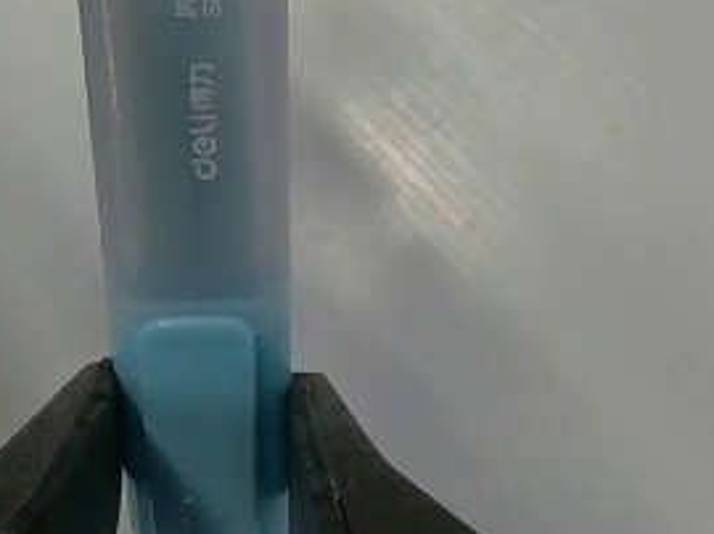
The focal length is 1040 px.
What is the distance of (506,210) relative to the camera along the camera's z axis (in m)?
0.33

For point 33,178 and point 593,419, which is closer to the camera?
point 593,419

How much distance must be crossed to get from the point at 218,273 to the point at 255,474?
0.03 metres

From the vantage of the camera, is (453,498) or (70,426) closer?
(70,426)

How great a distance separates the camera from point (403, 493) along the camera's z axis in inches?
3.81

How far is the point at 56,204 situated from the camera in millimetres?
349

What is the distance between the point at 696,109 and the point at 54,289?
214 mm

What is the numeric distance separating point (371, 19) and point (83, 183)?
4.39 inches

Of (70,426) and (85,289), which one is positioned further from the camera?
(85,289)

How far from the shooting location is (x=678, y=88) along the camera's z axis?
32.8 centimetres

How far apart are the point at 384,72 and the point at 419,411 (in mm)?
109

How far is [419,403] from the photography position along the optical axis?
329 millimetres

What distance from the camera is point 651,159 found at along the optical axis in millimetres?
327

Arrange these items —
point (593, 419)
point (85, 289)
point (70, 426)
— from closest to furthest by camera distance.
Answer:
1. point (70, 426)
2. point (593, 419)
3. point (85, 289)

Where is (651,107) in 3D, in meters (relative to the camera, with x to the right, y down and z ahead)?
(0.090, -0.049, 0.329)

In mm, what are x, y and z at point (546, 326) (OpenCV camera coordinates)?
(57, 18, 327)

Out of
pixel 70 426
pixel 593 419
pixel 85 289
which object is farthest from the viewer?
pixel 85 289

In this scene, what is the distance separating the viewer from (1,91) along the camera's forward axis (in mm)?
355

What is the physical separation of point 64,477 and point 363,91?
10.10 inches

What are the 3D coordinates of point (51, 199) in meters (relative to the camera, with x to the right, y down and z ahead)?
(-0.105, -0.023, 0.350)

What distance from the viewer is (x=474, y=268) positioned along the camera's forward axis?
13.02 inches

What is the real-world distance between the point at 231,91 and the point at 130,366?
0.04m

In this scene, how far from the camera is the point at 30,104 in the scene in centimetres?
35.4
